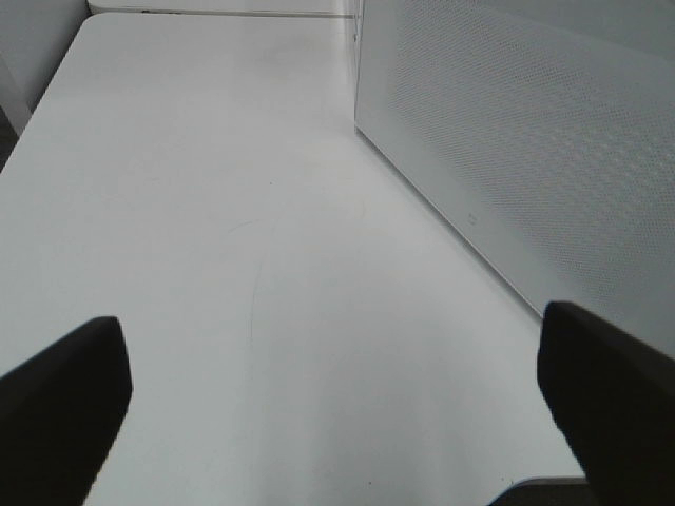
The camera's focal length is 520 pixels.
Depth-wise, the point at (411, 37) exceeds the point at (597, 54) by 13.2 centimeters.
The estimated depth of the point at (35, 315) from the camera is 38.3 centimeters.
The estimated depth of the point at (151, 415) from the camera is 33.9 centimeters.
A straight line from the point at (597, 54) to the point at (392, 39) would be 18.9 centimeters long.
